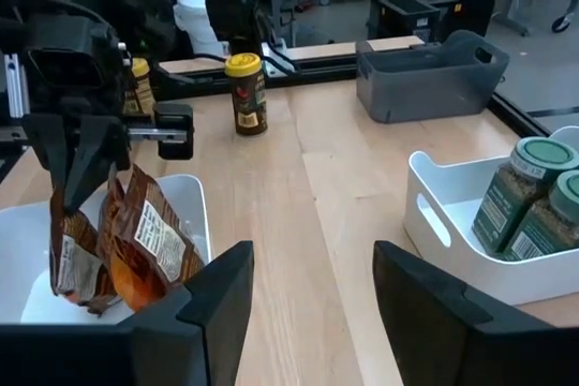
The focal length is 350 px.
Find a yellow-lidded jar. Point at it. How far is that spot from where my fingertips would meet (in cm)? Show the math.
Where the fingertips would meet: at (315, 253), depth ≈ 10.9 cm
Yellow-lidded jar: at (243, 71), depth ≈ 45.0 cm
Forward = object depth - fingertip depth = 45.0 - 10.9 = 34.1 cm
Right of the fingertips ≈ -5.9 cm
Down from the fingertips ≈ -17.8 cm
Straight-line distance = √(forward² + right² + down²) = √(34.1² + (-5.9)² + (-17.8)²) = 38.9 cm
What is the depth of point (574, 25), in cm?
313.8
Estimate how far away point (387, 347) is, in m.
0.28
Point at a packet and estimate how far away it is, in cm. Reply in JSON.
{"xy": [79, 275], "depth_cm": 27.1}
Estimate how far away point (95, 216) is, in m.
0.34
